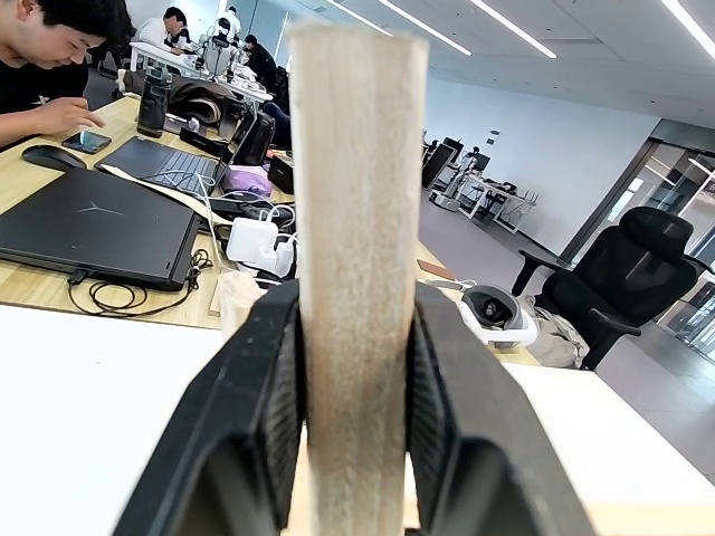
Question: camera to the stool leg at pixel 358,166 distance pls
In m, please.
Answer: That's 0.064 m.

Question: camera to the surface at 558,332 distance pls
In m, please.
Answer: That's 1.523 m.

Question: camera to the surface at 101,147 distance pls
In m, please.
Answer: That's 0.866 m.

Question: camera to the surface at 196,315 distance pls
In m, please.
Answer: That's 0.504 m.

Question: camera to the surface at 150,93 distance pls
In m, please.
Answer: That's 1.037 m.

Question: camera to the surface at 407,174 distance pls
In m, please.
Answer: That's 0.065 m.

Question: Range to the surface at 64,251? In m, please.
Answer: Roughly 0.470 m.

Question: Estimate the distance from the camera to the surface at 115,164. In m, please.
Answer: The camera is 0.804 m from the surface at 115,164.

